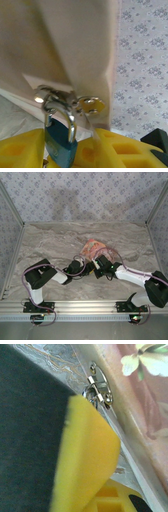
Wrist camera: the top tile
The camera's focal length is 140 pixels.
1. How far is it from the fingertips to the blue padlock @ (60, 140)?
Roughly 14 mm
